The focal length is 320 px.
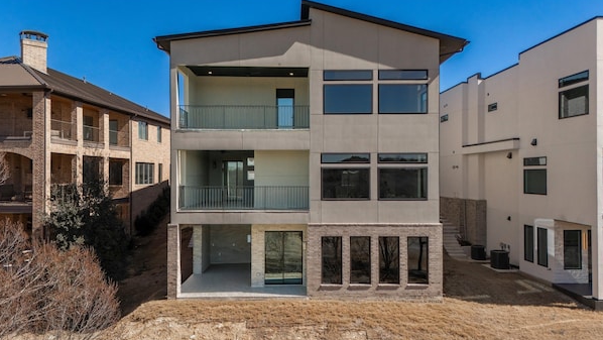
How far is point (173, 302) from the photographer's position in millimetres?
12135

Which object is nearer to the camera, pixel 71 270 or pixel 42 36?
pixel 71 270

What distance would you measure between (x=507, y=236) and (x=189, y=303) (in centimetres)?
1629

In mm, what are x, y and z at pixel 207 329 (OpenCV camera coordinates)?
(-3115, 5263, 10528)

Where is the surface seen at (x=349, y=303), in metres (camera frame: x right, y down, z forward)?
(1.82, 5.06, 12.10)

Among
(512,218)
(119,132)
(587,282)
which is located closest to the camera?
(587,282)

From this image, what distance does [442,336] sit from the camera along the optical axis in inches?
395

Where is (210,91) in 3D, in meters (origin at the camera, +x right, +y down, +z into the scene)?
(-4.11, -3.55, 14.33)

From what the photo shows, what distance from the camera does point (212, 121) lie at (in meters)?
14.0

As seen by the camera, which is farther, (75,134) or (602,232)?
(75,134)

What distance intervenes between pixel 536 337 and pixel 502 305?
84.4 inches

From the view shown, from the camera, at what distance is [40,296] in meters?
11.0

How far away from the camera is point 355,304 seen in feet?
39.4

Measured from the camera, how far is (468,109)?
66.9ft

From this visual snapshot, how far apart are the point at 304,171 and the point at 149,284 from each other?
8842mm

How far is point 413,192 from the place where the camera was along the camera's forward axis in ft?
41.2

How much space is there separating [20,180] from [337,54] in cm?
1866

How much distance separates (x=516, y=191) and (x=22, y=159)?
27.0 meters

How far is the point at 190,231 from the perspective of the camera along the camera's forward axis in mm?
20062

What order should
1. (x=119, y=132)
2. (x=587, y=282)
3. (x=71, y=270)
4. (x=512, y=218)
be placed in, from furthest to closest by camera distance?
(x=119, y=132)
(x=512, y=218)
(x=587, y=282)
(x=71, y=270)

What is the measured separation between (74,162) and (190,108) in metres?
9.34

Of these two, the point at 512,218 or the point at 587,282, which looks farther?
the point at 512,218

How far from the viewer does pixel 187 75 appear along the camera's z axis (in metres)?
13.4
